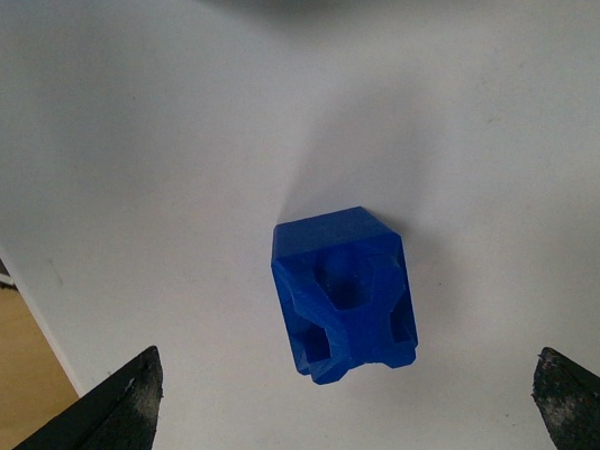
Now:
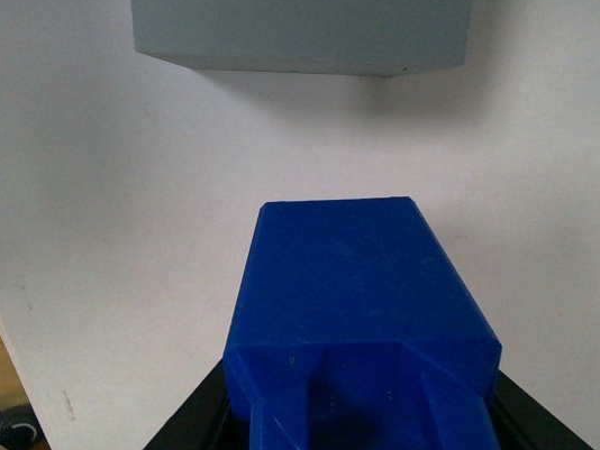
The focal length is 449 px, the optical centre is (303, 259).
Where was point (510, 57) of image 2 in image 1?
out of view
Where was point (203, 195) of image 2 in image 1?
[216, 125]
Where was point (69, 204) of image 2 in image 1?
[82, 162]
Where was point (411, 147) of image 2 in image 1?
[420, 31]
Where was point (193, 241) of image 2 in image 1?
[214, 178]
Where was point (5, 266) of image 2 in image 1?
[29, 242]
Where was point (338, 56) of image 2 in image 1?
out of view
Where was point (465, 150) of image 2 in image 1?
[478, 23]
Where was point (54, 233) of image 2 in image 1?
[73, 197]
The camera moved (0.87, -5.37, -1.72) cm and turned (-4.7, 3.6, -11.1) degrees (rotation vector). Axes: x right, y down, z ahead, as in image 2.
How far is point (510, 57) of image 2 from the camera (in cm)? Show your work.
Match in image 1: out of view, so can't triangulate
Depth by eye: about 19.8 cm
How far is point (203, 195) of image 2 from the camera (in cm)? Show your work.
Match in image 1: (216, 125)
Lens distortion: small
Corrected for the turn = (216, 125) rotated by (4.7, -3.6, 11.1) degrees = (216, 64)
Parallax in y = 64 - 195 = -131 px
Pixels from centre = 64 - 259 = -195 px
Depth = (focal length * move down - pixels from centre * move ahead) / parallax = (449 * (-5.37) - (-195) * (-1.72)) / (-131) = (-2411.13 - 335.4) / (-131) = -2746.53 / (-131) = 21.0 cm
